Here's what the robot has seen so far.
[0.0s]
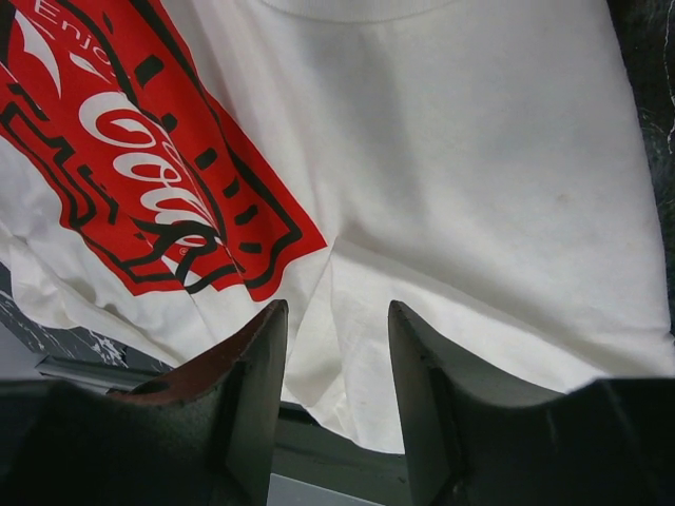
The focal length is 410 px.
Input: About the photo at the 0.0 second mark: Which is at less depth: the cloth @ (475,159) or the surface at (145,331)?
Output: The nearer one is the cloth @ (475,159).
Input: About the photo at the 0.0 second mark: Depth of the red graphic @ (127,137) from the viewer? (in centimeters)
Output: Approximately 24.0 cm.
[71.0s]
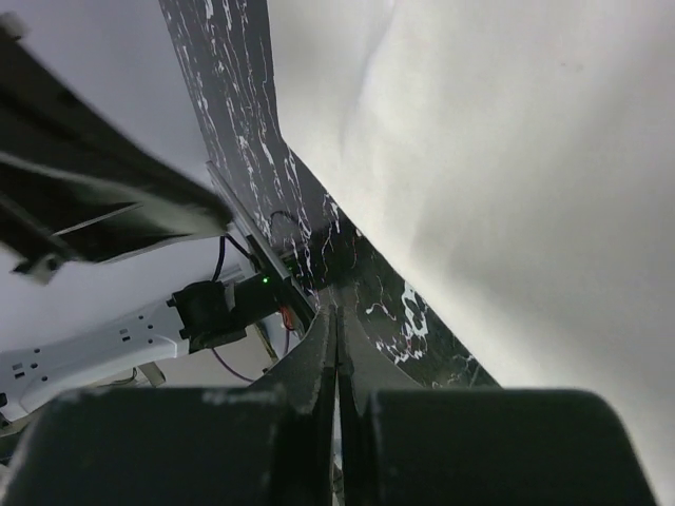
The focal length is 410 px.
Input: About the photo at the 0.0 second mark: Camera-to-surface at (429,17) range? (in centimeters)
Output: The surface at (429,17) sits about 14.4 cm away.
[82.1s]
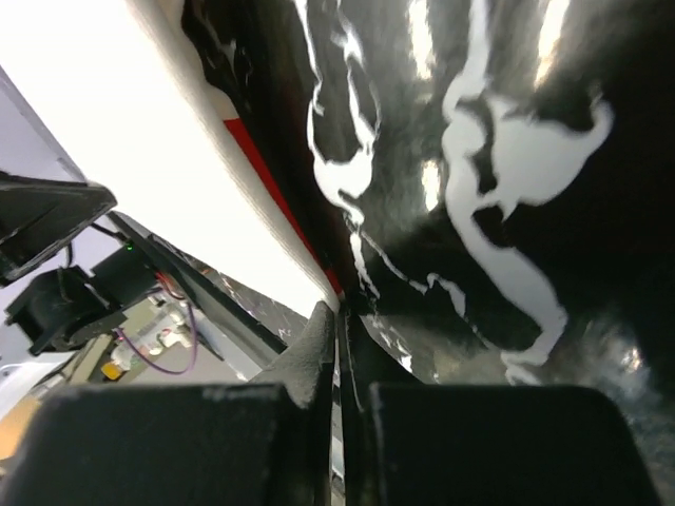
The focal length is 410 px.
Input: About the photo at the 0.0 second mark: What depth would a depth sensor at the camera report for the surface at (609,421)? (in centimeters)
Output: It's about 3.4 cm away.
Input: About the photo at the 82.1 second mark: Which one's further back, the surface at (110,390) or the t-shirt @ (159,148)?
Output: Probably the t-shirt @ (159,148).
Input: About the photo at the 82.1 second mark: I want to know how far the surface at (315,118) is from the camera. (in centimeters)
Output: Close to 9.0 cm.
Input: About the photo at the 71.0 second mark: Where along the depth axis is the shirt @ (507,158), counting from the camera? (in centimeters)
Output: 12.4 cm.
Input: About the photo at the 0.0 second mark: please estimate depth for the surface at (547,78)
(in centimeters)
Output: 14.1 cm.
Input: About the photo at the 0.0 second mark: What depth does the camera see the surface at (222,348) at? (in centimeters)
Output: Somewhere near 10.1 cm.
